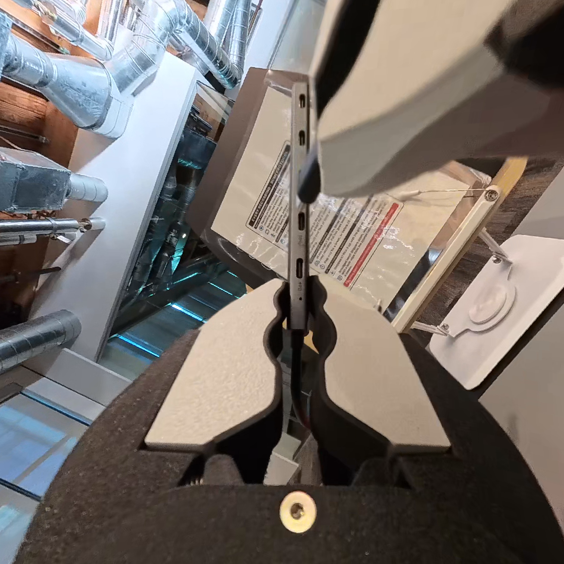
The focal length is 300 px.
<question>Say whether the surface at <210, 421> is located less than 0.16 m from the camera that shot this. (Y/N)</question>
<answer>Y</answer>
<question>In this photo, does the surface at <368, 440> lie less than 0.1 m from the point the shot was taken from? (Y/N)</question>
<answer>Y</answer>
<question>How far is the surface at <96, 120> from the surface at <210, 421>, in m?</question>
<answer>2.94 m</answer>
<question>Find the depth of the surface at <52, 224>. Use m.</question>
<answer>2.37 m</answer>
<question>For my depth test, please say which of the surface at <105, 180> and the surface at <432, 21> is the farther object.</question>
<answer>the surface at <105, 180></answer>
